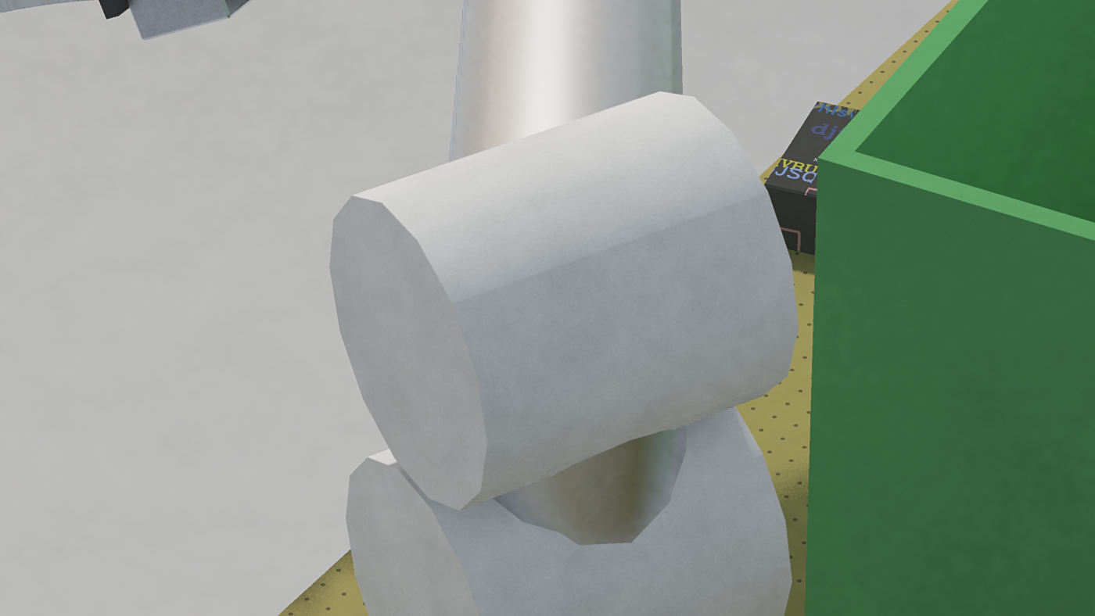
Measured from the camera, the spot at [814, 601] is 126 cm away.
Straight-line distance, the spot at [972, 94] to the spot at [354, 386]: 148 cm.
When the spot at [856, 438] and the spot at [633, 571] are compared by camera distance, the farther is the spot at [856, 438].
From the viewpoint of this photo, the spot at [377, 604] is 110 cm away.
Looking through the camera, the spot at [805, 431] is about 140 cm away.
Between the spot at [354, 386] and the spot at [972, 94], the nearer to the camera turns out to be the spot at [972, 94].
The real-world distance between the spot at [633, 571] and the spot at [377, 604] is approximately 9 cm.
